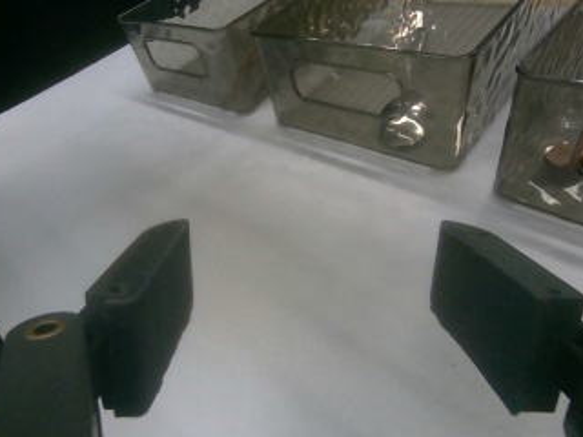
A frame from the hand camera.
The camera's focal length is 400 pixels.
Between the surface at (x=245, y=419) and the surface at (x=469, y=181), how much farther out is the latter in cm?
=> Around 7.2 centimeters, I think.
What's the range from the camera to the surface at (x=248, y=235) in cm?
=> 24.8 centimeters or so.
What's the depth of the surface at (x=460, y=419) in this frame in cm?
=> The camera is 15.8 centimeters from the surface at (x=460, y=419).
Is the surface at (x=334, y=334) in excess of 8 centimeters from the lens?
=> Yes
